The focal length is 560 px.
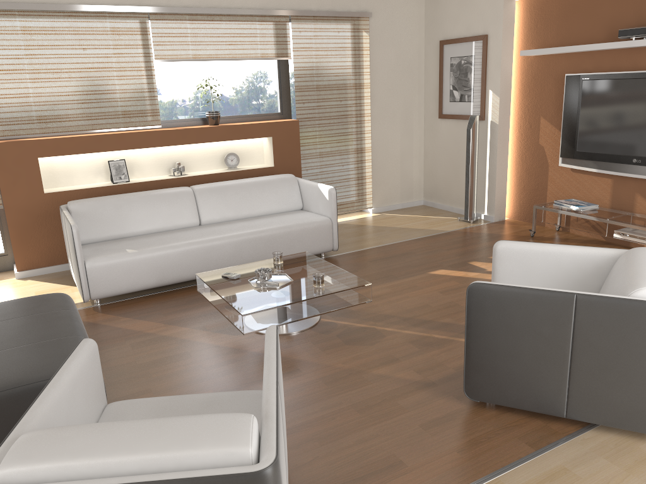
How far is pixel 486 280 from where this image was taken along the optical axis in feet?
14.6

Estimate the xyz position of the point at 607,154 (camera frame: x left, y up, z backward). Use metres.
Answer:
(-2.59, 0.80, -5.09)

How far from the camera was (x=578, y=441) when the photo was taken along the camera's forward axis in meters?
2.46

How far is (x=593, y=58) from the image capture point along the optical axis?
16.9ft

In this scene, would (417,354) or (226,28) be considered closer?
(417,354)

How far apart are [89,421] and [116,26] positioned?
409 cm

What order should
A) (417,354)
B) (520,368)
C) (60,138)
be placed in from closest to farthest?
(520,368) → (417,354) → (60,138)

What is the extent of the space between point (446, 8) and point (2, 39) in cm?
449

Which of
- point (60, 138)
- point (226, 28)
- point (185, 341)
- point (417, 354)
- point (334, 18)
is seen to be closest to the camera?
point (417, 354)

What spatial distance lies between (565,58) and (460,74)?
1196 millimetres

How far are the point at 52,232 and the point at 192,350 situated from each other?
240cm

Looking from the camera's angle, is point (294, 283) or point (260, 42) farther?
point (260, 42)

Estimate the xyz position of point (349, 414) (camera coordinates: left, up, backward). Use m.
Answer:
(-0.13, -0.85, -2.73)

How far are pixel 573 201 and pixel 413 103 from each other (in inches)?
93.2

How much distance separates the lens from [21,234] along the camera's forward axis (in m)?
4.95

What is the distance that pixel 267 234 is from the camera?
481 cm

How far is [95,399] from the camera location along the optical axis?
6.91 ft

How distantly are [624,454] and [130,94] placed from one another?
4.77 m

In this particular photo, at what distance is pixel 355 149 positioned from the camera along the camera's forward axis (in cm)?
656

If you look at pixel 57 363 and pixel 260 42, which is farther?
pixel 260 42

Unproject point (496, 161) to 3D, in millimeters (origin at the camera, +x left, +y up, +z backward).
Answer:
(-1879, 873, -6070)

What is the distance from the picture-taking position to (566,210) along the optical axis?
5189mm

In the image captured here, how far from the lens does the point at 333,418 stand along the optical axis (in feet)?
8.90
